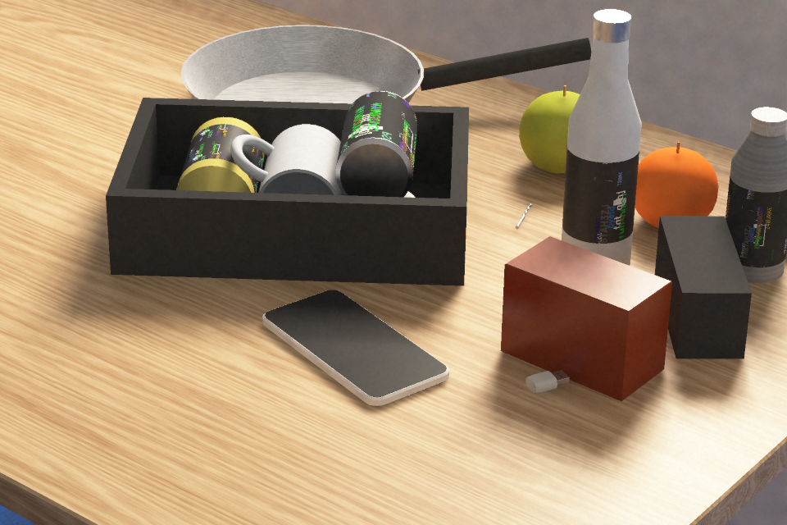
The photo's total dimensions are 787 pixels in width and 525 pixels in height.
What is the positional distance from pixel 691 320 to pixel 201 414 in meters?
0.39

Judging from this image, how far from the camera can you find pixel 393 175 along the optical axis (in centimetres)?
167.0

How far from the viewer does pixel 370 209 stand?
1.63 metres

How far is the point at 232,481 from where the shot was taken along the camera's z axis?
1.41 meters

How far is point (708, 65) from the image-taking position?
2144 millimetres

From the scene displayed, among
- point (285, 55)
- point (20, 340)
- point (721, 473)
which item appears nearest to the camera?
point (721, 473)

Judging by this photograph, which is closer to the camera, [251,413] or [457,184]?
[251,413]

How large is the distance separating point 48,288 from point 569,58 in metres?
0.59

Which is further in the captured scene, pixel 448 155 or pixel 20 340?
pixel 448 155

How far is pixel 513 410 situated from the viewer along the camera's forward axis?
4.890ft

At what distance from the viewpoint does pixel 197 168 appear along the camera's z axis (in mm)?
1694

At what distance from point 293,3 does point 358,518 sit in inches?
49.12

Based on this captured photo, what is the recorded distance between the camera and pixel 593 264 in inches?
60.12

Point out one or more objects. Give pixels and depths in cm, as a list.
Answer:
- box [585, 317]: 149.4 cm
- block [703, 287]: 153.8 cm

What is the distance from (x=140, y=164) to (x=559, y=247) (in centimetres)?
39.7

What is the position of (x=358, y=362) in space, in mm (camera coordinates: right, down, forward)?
(-27, 78, 1532)

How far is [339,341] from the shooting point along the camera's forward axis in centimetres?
156.0

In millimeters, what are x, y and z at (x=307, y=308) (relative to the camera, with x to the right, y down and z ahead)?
(-71, 38, 1605)
